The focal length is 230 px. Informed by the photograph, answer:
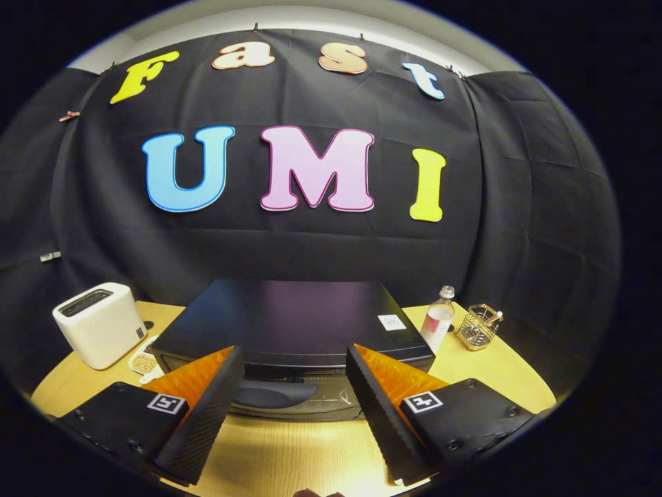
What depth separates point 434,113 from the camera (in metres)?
0.701

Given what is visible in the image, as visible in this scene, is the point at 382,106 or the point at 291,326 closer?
the point at 291,326

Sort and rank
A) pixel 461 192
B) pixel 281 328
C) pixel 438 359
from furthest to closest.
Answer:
pixel 461 192 → pixel 438 359 → pixel 281 328

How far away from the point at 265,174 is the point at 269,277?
366mm

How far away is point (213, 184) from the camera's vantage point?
0.581 metres

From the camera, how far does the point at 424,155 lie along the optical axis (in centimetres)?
72.6

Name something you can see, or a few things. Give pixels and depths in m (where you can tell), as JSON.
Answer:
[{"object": "white toaster", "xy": [101, 324]}, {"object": "clear plastic bottle", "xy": [438, 320]}, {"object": "handle", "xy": [267, 395]}, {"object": "small wire basket", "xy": [477, 327]}, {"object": "wooden table", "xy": [287, 448]}, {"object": "black toaster oven", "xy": [287, 320], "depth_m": 0.261}]

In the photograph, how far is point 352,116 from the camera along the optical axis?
24.95 inches

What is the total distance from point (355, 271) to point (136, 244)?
755 millimetres

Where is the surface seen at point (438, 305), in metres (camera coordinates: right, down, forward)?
(0.226, 0.129, 0.418)

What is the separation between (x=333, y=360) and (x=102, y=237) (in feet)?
2.858

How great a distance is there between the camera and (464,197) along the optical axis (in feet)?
2.667

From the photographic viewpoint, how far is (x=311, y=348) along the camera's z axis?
0.686 ft

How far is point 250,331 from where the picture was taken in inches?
9.03

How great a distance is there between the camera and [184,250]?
1.954 ft

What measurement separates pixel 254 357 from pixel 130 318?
36.2 cm

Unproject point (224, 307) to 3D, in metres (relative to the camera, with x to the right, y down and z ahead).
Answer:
(-0.145, 0.094, 0.277)
